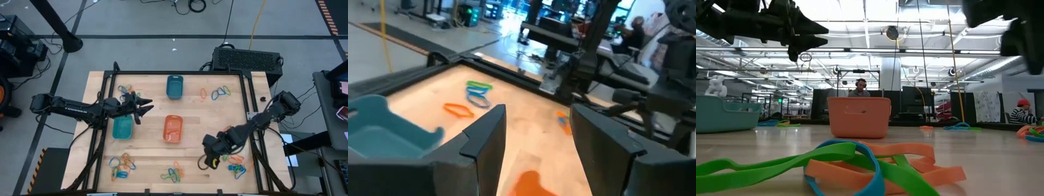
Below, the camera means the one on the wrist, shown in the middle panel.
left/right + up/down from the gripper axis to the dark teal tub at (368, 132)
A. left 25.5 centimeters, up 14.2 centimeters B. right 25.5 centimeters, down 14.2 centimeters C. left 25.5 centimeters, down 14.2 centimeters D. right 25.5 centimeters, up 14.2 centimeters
C
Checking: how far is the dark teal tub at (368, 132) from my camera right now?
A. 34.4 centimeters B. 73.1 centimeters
A
